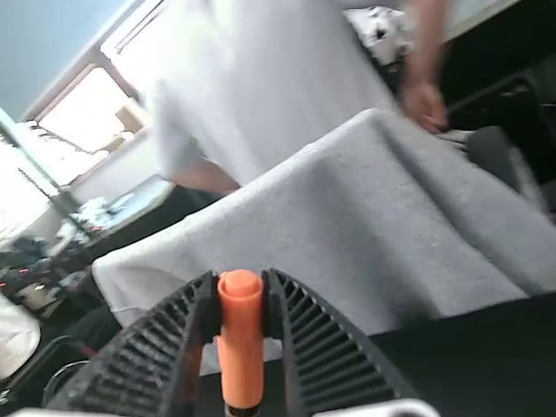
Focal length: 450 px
800 mm — is the surface at (429, 252) closer than that to the camera?
yes
What distance separates the surface at (487, 368) from the camera?
Roughly 436 mm from the viewpoint.
The surface at (321, 203) — depth?
Roughly 489 mm from the viewpoint.
The surface at (272, 225): less than 900 mm from camera?
yes
Can you estimate how far the surface at (429, 252) is from the surface at (321, 203)?
~126 mm
How far away from the viewer does the surface at (138, 359) sit?
That's 94 mm.
How far into the scene is the surface at (7, 91), counting from the camera?
The surface at (7, 91) sits about 2539 mm away.
